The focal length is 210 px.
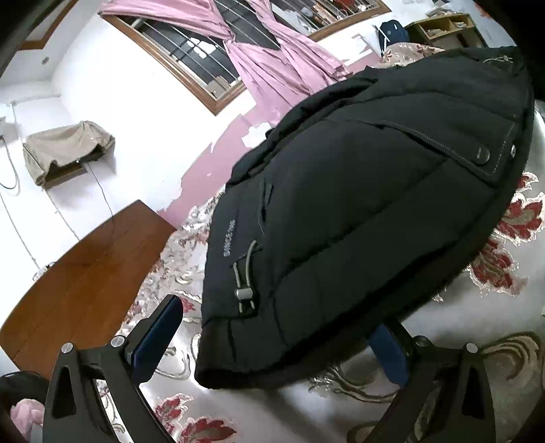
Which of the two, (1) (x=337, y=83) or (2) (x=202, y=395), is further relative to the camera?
(1) (x=337, y=83)

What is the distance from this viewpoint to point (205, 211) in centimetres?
120.4

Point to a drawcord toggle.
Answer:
[244, 293]

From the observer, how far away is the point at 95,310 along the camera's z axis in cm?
65.1

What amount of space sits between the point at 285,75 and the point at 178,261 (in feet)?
4.058

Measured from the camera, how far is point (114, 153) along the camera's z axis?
127.1 centimetres

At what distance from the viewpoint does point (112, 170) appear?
133.4cm

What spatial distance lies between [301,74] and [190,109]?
77.3cm

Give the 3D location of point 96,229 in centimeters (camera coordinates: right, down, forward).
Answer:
(-101.3, -4.8, 92.4)

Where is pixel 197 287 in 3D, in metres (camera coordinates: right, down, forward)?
(-0.087, 0.061, 0.239)

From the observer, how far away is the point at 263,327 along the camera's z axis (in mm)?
103

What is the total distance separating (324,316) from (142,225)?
4.897 ft

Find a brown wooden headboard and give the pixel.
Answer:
[78, 279]

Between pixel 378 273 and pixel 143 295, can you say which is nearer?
pixel 378 273

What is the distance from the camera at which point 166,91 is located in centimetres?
108.9

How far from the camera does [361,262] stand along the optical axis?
85 millimetres

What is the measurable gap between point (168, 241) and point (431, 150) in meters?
1.406

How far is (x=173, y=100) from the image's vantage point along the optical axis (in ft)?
3.700

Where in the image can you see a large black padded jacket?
[358, 211]

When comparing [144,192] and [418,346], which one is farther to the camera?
[144,192]

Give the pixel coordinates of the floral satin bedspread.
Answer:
(494,334)
